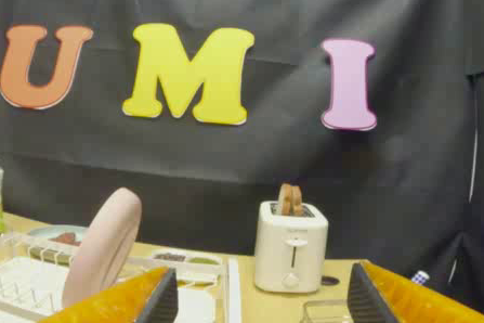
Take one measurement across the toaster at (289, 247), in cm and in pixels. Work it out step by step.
Actual span ≈ 12.1 cm
Edge pixels: (256, 244), (324, 251)
Span in the image = √((324 - 256)² + (251 - 244)²) = 68 px
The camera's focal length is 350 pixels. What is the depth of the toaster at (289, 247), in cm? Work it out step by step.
Distance from the camera = focal length × actual span / span in the image = 350 × 12.1 / 68 = 62.3 cm
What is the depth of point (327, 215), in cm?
95.1
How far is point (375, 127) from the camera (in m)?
0.984
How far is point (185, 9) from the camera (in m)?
0.958
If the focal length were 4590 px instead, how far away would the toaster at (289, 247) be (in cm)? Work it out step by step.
Distance from the camera = focal length × actual span / span in the image = 4590 × 12.1 / 68 = 816.8 cm
